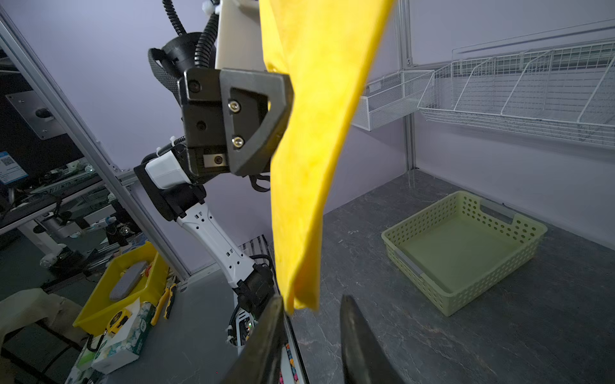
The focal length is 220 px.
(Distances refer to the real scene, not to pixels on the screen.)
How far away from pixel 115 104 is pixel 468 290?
0.926m

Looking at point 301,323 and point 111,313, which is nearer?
point 301,323

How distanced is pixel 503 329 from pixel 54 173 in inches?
46.04

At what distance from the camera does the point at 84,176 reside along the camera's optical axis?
0.660 meters

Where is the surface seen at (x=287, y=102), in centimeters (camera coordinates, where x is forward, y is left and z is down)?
(9.0, 1.0, -3.2)

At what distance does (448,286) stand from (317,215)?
1.927ft

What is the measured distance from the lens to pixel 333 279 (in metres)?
0.608

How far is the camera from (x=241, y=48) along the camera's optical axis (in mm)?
159

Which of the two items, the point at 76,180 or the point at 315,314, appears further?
the point at 76,180

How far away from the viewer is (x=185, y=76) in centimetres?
13.6

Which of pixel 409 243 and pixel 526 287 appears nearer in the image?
pixel 526 287

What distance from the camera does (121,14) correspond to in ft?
1.689

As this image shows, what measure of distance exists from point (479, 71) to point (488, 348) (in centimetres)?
63.6

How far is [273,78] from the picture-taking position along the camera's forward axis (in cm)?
9.6

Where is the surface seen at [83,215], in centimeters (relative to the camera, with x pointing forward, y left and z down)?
(65.8, 69.5, 8.7)

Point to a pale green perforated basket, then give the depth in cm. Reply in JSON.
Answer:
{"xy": [462, 249], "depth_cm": 57.2}

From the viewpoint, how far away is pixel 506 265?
45.4cm

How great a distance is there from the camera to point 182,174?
1.161 ft
